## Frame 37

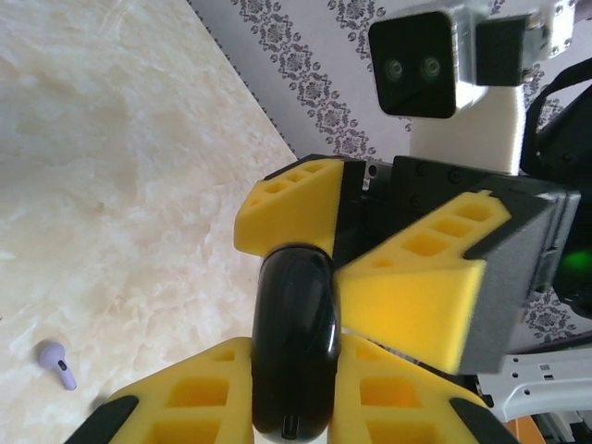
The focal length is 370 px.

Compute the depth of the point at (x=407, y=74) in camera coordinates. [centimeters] 15.1
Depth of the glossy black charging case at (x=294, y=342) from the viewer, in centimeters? 7.5
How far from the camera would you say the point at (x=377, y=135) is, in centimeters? 64.7
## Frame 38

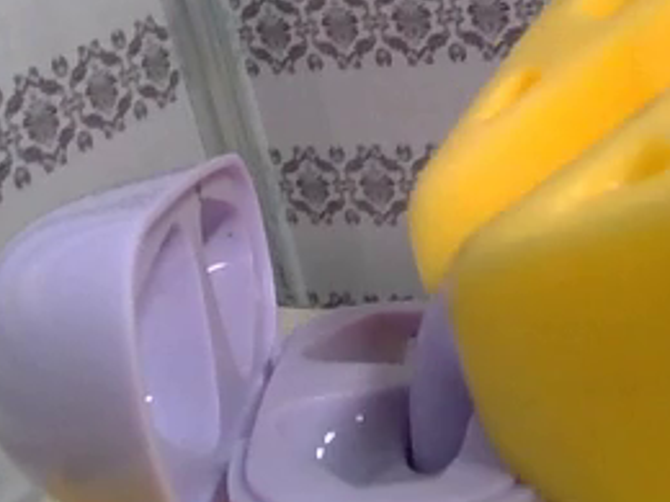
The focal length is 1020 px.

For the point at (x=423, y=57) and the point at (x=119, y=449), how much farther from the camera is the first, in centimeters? 66.0
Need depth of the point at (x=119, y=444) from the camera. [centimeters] 6.3
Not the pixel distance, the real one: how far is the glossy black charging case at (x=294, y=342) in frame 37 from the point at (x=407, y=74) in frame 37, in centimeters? 12.5
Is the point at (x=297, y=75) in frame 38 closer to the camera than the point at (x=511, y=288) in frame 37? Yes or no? No
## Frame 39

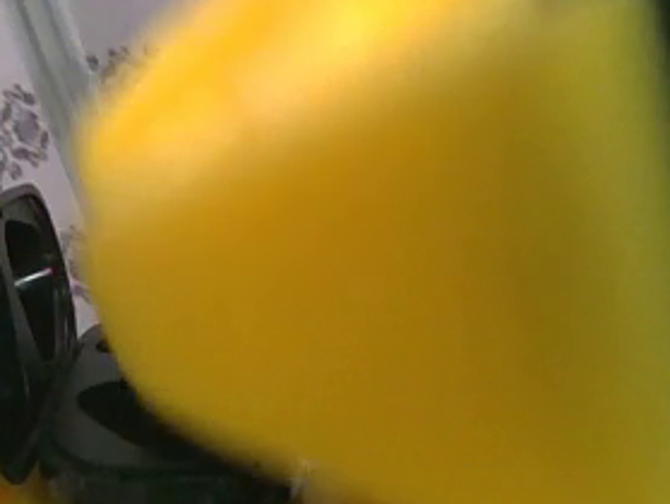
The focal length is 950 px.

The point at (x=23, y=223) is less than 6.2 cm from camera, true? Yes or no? No
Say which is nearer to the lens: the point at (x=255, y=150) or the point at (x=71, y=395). point at (x=255, y=150)
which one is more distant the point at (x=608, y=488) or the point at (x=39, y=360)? point at (x=39, y=360)
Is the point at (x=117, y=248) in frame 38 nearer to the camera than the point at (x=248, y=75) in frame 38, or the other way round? point at (x=117, y=248) in frame 38
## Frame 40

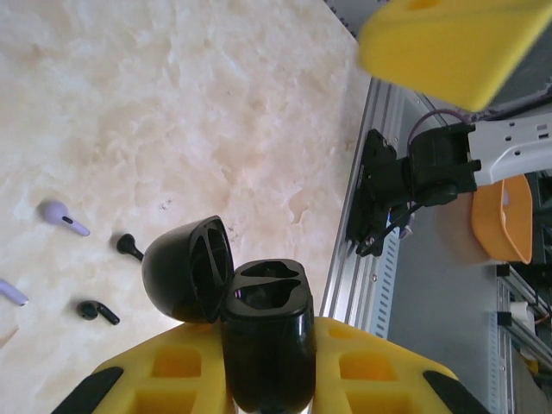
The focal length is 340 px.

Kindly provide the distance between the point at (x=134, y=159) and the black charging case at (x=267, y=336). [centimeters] 26.6
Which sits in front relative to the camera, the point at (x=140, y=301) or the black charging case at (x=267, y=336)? black charging case at (x=267, y=336)
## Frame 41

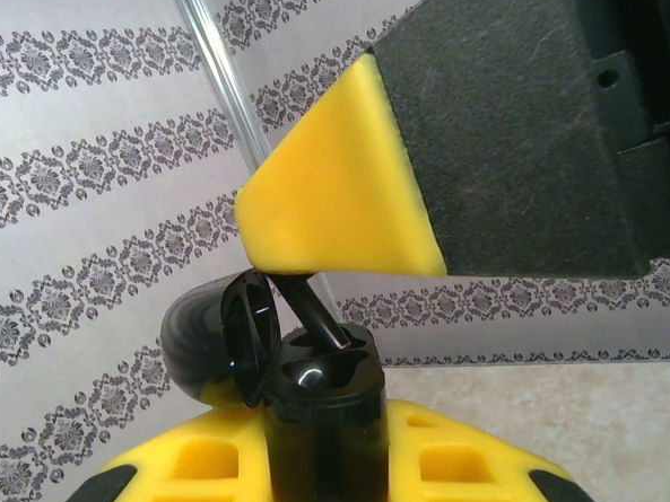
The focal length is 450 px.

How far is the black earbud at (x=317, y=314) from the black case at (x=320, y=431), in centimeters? 2.7
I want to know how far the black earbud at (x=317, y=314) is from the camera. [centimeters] 9.2
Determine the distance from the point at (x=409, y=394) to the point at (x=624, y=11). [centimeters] 64.6
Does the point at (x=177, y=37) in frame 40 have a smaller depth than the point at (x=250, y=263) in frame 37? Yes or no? Yes
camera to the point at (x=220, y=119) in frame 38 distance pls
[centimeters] 81.7
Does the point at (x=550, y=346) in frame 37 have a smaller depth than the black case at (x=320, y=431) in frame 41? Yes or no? No
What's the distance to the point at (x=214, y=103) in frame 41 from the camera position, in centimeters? 74.4
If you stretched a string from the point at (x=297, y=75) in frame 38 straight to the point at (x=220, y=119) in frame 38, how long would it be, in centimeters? 7.7
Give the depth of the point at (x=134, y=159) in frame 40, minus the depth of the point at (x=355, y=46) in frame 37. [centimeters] -30.8
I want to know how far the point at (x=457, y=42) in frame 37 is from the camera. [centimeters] 13.1
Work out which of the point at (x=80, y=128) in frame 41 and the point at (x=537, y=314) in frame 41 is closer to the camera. point at (x=80, y=128) in frame 41
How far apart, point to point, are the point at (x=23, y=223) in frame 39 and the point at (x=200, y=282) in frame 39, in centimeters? 4.0
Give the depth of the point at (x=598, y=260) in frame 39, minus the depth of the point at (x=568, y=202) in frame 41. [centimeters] -2.7
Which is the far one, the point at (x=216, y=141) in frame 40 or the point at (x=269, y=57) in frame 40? point at (x=269, y=57) in frame 40
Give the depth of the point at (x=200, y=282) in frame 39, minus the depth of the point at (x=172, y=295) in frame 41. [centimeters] -56.5
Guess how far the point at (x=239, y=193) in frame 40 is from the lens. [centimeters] 35.6
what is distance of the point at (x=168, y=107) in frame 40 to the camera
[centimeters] 32.4
